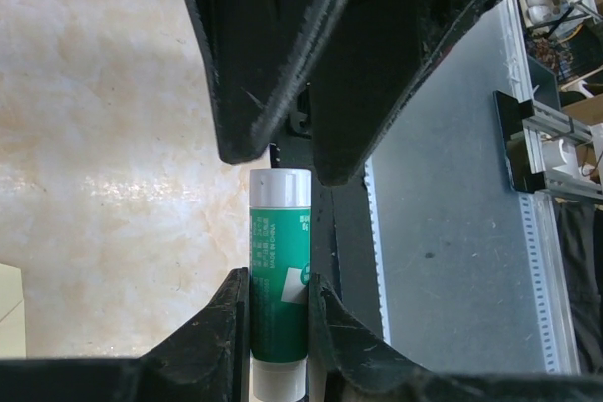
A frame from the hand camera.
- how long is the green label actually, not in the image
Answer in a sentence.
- The estimate for the length of the green label is 1.8 inches.
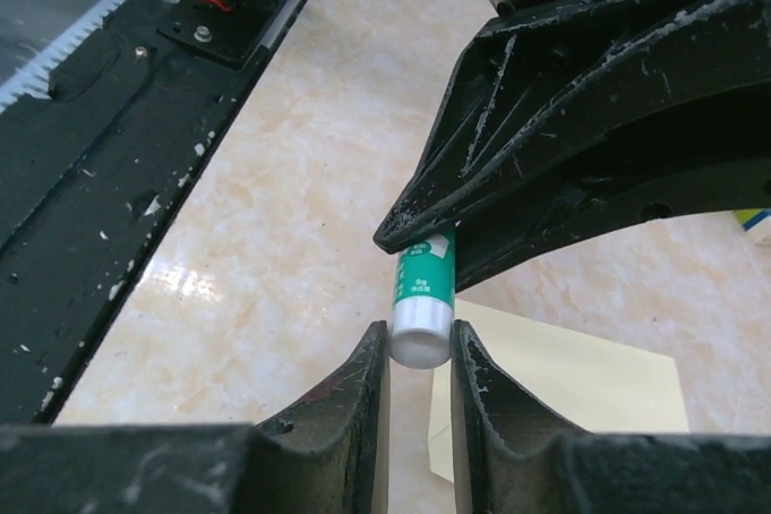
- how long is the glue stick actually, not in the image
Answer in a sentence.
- The estimate for the length of the glue stick is 1.6 inches.
